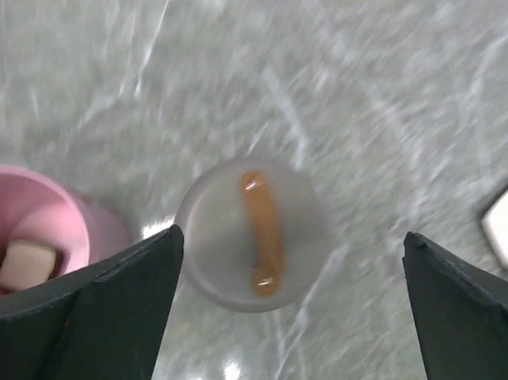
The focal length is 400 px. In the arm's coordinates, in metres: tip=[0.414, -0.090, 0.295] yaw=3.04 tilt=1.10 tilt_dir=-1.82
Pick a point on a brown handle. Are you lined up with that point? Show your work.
Brown handle: at (261, 233)
Going straight down, the gripper lands at: (250, 251)
Error right in the picture ≈ 0.006 m
Error up in the picture ≈ 0.012 m
Picture right, in the arm's axes = (cos(yaw), sin(yaw)) = (cos(3.04), sin(3.04)) = (-0.995, 0.101)
Picture up, in the arm's axes = (-sin(yaw), cos(yaw)) = (-0.101, -0.995)
Move = error right × picture right + error up × picture up = 0.006 × (-0.995, 0.101) + 0.012 × (-0.101, -0.995) = (-0.007, -0.011) m
Target = tip + move = (0.414, -0.090) + (-0.007, -0.011) = (0.407, -0.101) m
Length of the move = √((-0.007)² + (-0.011)²) = 0.013 m
Lined up (within 0.02 m)? 0.013 < 0.02, so yes
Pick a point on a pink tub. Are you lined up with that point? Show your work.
Pink tub: at (36, 230)
Going straight down, the gripper lands at: (250, 251)
Error right in the picture ≈ -0.178 m
Error up in the picture ≈ 0.021 m
Picture right, in the arm's axes = (cos(yaw), sin(yaw)) = (cos(3.04), sin(3.04)) = (-0.995, 0.101)
Picture up, in the arm's axes = (-sin(yaw), cos(yaw)) = (-0.101, -0.995)
Move = error right × picture right + error up × picture up = -0.178 × (-0.995, 0.101) + 0.021 × (-0.101, -0.995) = (0.175, -0.039) m
Target = tip + move = (0.414, -0.090) + (0.175, -0.039) = (0.589, -0.129) m
Length of the move = √(0.175² + (-0.039)²) = 0.179 m
Lined up (within 0.02 m)? 0.179 ≥ 0.02, so no
